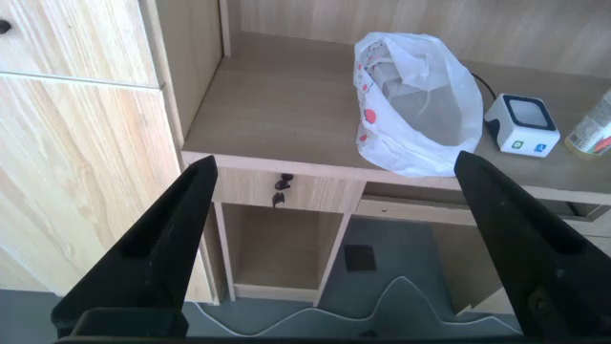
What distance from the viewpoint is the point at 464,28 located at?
0.74 metres

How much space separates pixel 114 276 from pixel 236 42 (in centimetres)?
71.0

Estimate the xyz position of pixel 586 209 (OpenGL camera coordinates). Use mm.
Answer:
(561, -60, -629)

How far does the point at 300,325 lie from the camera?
37.04 inches

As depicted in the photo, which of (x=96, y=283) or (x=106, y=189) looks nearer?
(x=96, y=283)

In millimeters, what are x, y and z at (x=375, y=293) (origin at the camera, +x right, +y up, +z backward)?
(232, -371, -1025)

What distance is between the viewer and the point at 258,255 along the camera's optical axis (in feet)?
3.11

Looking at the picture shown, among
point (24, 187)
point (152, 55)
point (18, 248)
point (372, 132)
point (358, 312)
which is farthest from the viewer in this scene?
point (358, 312)

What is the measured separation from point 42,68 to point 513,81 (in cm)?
91.8

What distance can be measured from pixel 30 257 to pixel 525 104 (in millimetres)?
1082

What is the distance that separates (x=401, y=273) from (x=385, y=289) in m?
0.09

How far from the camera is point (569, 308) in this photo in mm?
75

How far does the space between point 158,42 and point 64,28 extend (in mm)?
97

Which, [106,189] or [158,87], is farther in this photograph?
[106,189]

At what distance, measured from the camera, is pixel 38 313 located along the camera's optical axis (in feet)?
2.82

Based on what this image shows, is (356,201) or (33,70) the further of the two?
(356,201)

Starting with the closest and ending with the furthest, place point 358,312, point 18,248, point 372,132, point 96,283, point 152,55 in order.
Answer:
point 96,283, point 152,55, point 372,132, point 18,248, point 358,312

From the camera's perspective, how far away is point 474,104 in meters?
0.54

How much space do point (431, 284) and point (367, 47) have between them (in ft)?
2.76

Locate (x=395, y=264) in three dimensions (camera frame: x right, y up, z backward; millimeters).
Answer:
(317, -294, -1095)

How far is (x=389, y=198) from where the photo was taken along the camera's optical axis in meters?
0.59

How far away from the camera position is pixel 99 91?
0.41m

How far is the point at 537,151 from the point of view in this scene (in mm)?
572
